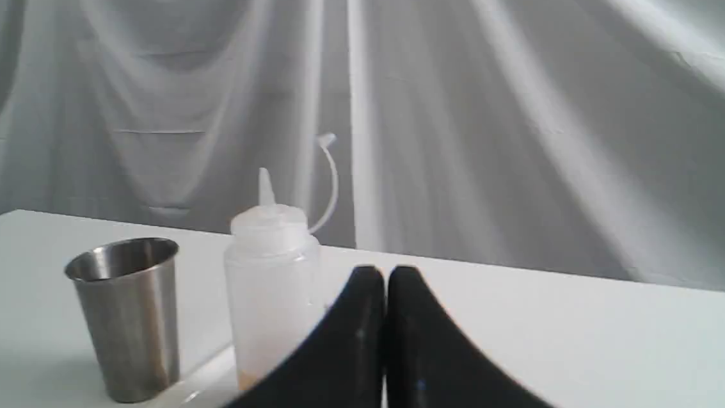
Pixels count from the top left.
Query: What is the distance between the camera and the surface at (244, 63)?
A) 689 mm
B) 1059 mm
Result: B)
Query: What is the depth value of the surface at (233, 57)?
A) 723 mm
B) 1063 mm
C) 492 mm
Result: B)
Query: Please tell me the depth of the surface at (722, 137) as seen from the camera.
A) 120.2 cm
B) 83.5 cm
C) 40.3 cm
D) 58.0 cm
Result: B)
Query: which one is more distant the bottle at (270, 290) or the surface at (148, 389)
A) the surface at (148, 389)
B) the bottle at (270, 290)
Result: A)
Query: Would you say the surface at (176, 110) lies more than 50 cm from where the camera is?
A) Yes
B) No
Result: A)
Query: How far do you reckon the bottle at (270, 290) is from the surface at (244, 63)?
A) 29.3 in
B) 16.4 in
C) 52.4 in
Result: A)
